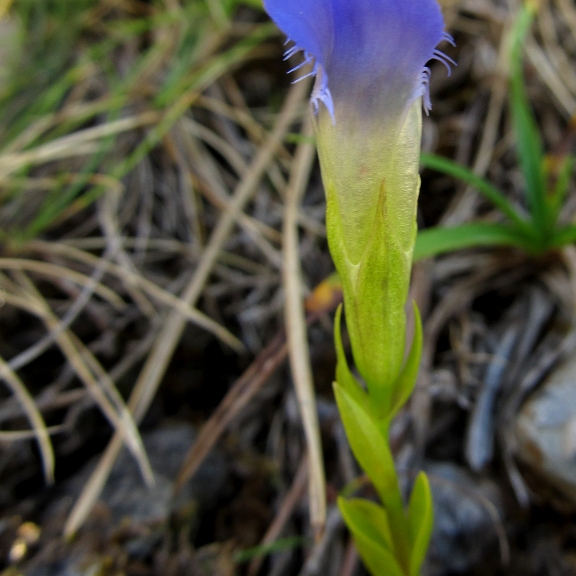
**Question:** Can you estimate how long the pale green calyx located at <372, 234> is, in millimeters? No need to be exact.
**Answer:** The object referred to as the pale green calyx located at <372, 234> is roughly 26 millimeters long.

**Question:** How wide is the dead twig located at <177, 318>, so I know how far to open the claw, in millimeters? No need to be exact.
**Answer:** The dead twig located at <177, 318> measures 2 millimeters across.

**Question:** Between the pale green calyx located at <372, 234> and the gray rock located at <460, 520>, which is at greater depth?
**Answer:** Seen from the camera, of the pale green calyx located at <372, 234> and the gray rock located at <460, 520> the further one is the gray rock.

